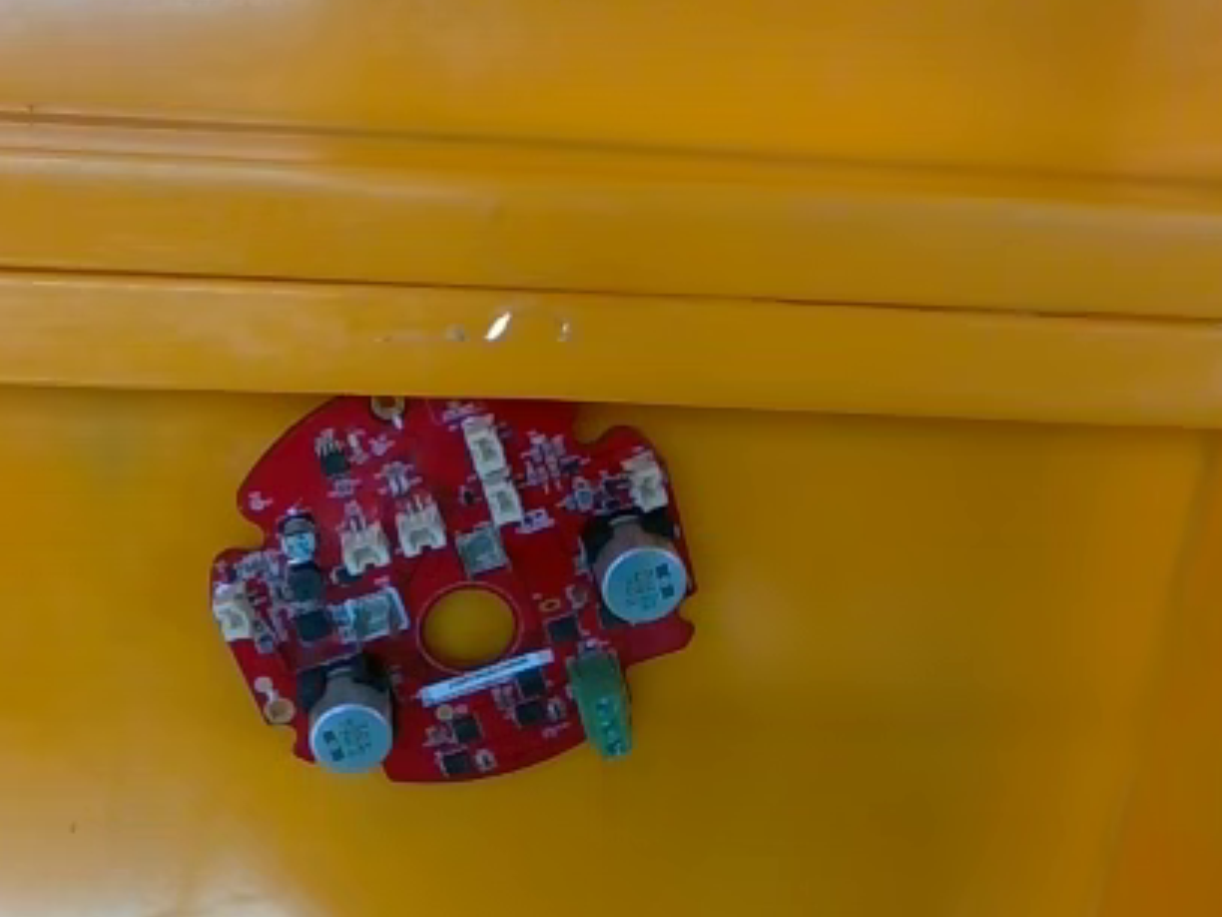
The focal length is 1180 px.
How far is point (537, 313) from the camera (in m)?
0.160
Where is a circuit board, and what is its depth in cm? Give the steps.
Location: (354, 525)
Edge pixels: (213, 584), (680, 597)
Size in the image = sqrt((680 - 213)^2 + (597 - 584)^2) = 467 px
Real size ≈ 8.8 cm
Depth = focal length * real size / size in the image = 1180 * 8.8 / 467 = 22.2 cm
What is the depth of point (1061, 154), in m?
0.222
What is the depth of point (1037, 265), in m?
0.162
